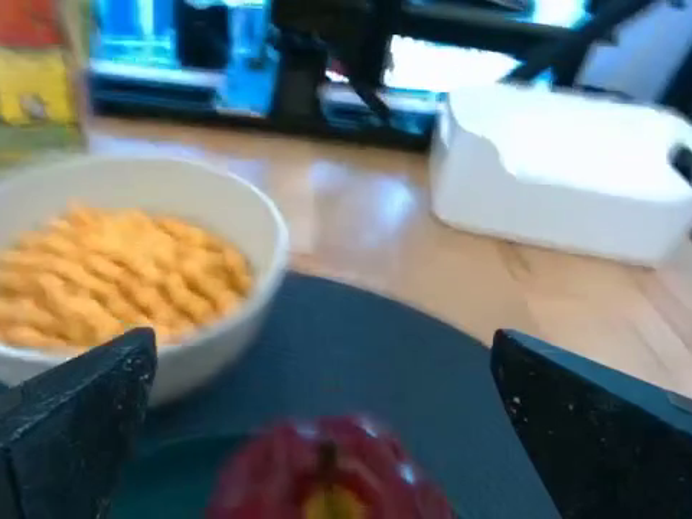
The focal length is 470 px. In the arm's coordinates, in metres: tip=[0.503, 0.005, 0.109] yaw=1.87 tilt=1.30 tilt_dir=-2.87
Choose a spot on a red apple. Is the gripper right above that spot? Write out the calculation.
Red apple: at (326, 469)
Spot straight below the gripper: below the picture
Gap right in the picture ≈ 0.004 m
Gap up in the picture ≈ -0.016 m, ignoring height (the point only appears above the landing spot because of the viewpoint)
Picture right, in the arm's axes = (cos(yaw), sin(yaw)) = (cos(1.87), sin(1.87)) = (-0.295, 0.956)
Picture up, in the arm's axes = (-sin(yaw), cos(yaw)) = (-0.956, -0.295)
Move = gap right × picture right + gap up × picture up = 0.004 × (-0.295, 0.956) + (-0.016) × (-0.956, -0.295) = (0.014, 0.009) m
New position = tip + move = (0.503, 0.005) + (0.014, 0.009) = (0.517, 0.014) m
Length of the move = √(0.014² + 0.009²) = 0.017 m
Lined up (within 0.02 m)? 0.017 < 0.02, so yes
